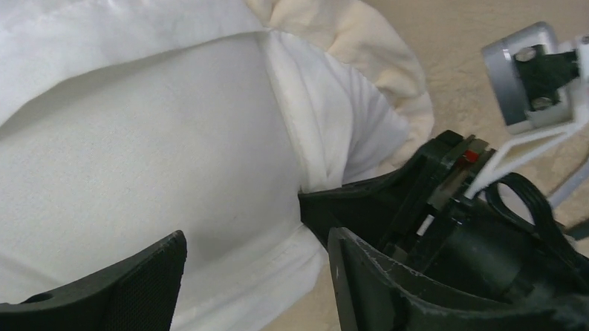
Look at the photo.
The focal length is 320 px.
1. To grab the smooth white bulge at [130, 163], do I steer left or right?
left
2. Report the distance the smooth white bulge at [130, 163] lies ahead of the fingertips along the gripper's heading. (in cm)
~3.5 cm
